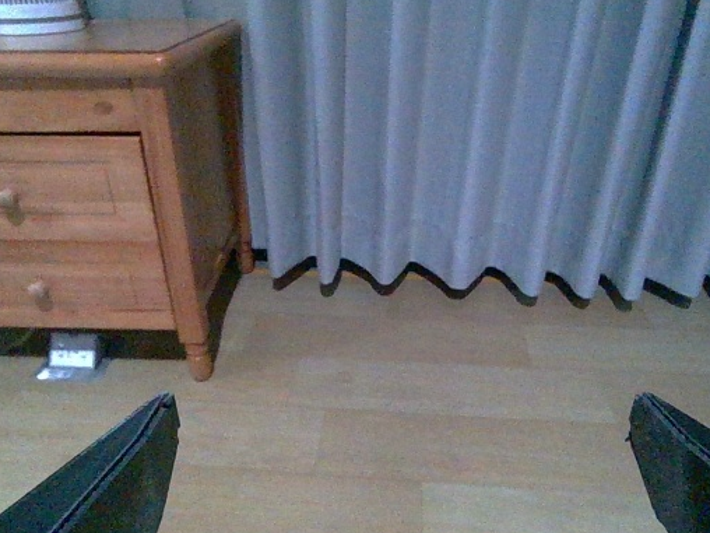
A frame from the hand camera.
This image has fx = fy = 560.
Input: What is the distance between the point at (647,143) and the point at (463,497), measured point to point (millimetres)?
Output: About 641mm.
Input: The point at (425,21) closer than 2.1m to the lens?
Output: yes
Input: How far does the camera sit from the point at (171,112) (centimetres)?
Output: Somewhere near 68.6cm.
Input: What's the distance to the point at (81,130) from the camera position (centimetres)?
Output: 69.3cm, roughly.
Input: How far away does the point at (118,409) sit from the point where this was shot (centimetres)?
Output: 86.5cm or so.
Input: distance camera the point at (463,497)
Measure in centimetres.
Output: Depth: 72.0cm.
